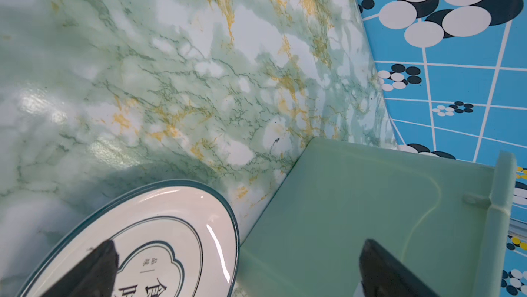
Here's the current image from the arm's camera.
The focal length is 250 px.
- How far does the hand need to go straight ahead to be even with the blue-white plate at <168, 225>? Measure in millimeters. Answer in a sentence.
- Counting only the direction the gripper points, the blue-white plate at <168, 225> is ahead of the jaw tips by 88 mm.
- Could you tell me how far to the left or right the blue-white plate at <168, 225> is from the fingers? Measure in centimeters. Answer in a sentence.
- For the fingers to line up with the blue-white plate at <168, 225>, the hand should shift 5.6 cm left.
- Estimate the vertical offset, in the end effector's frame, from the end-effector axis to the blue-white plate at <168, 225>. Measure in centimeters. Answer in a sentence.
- In the gripper frame, the vertical correction needed to align with the blue-white plate at <168, 225> is 9.0 cm down.
